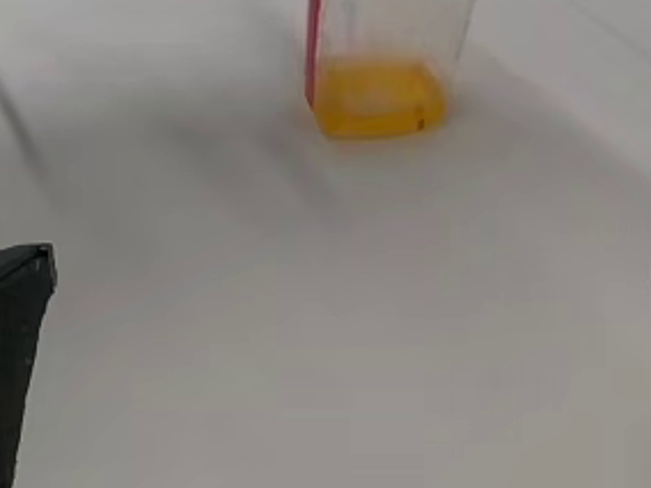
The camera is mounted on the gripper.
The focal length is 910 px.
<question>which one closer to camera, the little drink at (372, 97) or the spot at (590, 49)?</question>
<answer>the little drink at (372, 97)</answer>
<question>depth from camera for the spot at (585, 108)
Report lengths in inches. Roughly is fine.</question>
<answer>15 in</answer>
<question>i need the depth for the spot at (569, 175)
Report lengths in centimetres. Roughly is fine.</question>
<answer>34 cm</answer>
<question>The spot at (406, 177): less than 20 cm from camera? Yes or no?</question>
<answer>no</answer>
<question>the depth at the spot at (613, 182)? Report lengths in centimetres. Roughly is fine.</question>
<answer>34 cm</answer>
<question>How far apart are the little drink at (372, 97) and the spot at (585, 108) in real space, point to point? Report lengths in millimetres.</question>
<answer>91 mm</answer>
